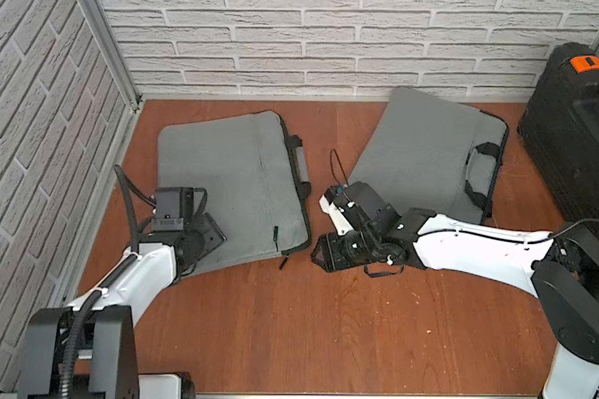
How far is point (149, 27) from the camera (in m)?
1.102
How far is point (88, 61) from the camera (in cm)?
104.9
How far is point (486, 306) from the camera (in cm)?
89.0
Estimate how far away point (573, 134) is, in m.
0.919
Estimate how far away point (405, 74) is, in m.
1.219
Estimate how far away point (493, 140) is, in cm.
110.8
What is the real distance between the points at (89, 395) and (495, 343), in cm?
68.1
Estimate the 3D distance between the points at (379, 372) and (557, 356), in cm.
33.9
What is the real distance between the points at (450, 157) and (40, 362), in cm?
84.8
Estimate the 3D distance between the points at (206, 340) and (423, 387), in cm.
39.6
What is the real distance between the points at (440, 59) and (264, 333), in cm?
77.3
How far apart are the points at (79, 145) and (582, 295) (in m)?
0.991
